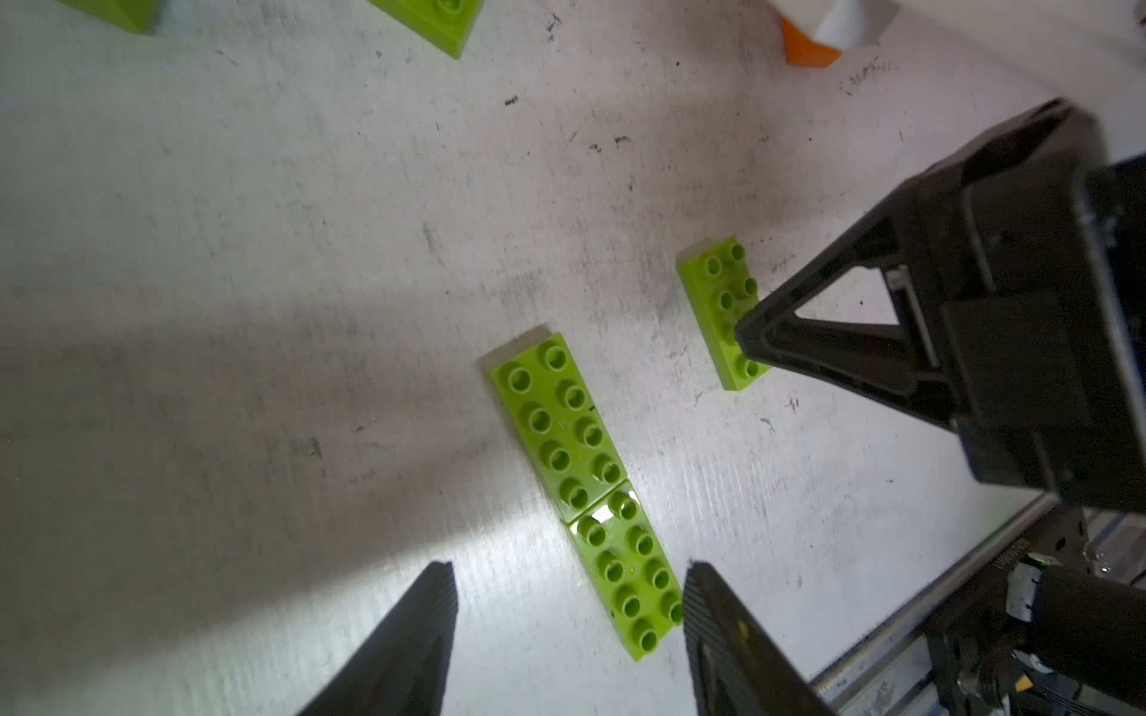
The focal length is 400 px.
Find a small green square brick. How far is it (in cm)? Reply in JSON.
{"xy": [615, 538], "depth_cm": 16.1}
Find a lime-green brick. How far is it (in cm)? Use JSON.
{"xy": [443, 28], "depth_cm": 14.2}
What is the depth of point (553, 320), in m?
0.16
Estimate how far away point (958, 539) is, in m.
0.26
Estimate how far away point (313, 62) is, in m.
0.14
